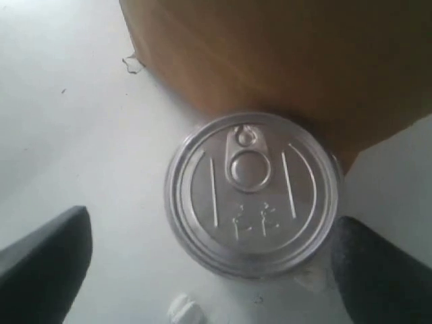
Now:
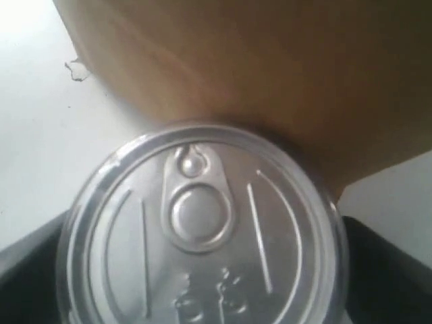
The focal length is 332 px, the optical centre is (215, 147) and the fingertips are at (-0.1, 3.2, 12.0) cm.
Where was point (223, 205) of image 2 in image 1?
[266, 164]
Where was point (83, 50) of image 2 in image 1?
[144, 47]
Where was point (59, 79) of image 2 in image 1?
[117, 70]
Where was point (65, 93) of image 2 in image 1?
[123, 83]
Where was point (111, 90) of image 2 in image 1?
[161, 82]
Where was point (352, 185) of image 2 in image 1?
[358, 159]
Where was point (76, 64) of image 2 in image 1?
[131, 59]
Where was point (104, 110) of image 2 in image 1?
[154, 97]
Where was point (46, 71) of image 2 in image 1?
[107, 64]
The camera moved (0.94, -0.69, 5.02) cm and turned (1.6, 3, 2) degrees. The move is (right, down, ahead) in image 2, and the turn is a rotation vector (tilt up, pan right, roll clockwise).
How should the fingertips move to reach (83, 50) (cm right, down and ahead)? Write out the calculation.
In image 1: (144, 47)
Lens distortion: small
Without the rotation = (144, 47) rotated by (-1.6, -3, -2) degrees = (123, 59)
Shift in x = 123 - 83 = 40 px
Pixels from centre = 123 - 215 = -92 px
Depth = (focal length * move right - pixels from centre * move ahead) / shift = (332 * 0.94 - (-92) * 5.02) / 40 = (312.08 - (-461.84)) / 40 = 773.92 / 40 = 19.3 cm
Right of the camera = (x - centre x) * depth / focal length = (83 - 215) * 19.3 / 332 = -7.7 cm
Down from the camera = (y - centre y) * depth / focal length = (50 - 147) * 19.3 / 332 = -5.6 cm
From the fingertips = (right, down, depth) - fingertips = (-7.7, -5.6, 19.3) - (-0.1, 3.2, 12.0) = (-7.6, -8.8, 7.3) cm
If I closed now, would that point be between the fingertips? no
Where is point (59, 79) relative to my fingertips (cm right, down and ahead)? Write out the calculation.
In image 1: (117, 70)
Lens distortion: small
Without the rotation = (117, 70) rotated by (-1.6, -3, -2) degrees = (96, 82)
Shift in x = 96 - 59 = 37 px
Pixels from centre = 96 - 215 = -119 px
Depth = (focal length * move right - pixels from centre * move ahead) / shift = (332 * 0.94 - (-119) * 5.02) / 37 = (312.08 - (-597.38)) / 37 = 909.46 / 37 = 24.6 cm
Right of the camera = (x - centre x) * depth / focal length = (59 - 215) * 24.6 / 332 = -11.6 cm
Down from the camera = (y - centre y) * depth / focal length = (79 - 147) * 24.6 / 332 = -5.0 cm
From the fingertips = (right, down, depth) - fingertips = (-11.6, -5.0, 24.6) - (-0.1, 3.2, 12.0) = (-11.5, -8.2, 12.6) cm
If I closed now, would that point be between the fingertips? no
